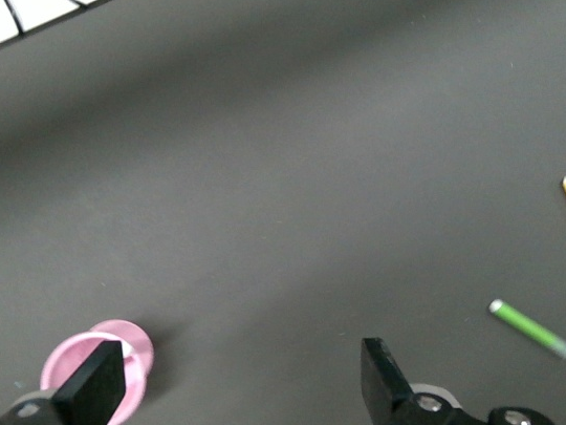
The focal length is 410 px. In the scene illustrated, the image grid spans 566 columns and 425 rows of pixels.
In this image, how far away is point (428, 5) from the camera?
1.957 ft

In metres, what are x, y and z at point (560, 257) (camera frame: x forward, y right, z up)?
(0.591, 0.397, -0.065)

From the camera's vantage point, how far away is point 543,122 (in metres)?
0.612

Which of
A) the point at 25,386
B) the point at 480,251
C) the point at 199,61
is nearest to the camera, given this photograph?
the point at 25,386

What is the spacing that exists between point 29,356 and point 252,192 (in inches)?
12.49

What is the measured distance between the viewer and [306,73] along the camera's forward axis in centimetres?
54.7

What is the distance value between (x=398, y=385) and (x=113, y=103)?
19.12 inches

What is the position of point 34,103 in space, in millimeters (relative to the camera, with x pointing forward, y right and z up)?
(477, -301, 132)

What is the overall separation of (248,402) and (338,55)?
466 mm

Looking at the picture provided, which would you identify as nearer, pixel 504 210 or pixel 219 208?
pixel 219 208

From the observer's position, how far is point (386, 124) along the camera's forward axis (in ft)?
1.844

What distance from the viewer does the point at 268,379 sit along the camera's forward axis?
495 millimetres

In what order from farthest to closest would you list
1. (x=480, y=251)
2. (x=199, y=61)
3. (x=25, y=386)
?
1. (x=480, y=251)
2. (x=199, y=61)
3. (x=25, y=386)

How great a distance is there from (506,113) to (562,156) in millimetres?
107

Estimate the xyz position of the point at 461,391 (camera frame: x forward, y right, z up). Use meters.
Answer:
(0.540, 0.235, -0.236)

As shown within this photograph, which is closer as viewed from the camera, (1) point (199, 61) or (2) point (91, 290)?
(2) point (91, 290)

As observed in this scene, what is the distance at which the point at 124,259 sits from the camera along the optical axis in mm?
477

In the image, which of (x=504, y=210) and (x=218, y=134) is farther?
(x=504, y=210)

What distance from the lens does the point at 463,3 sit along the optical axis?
1.996 ft

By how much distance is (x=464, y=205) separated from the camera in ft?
1.877

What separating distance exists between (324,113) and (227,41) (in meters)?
0.159

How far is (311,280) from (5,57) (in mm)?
465

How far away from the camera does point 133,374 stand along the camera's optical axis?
0.430 m
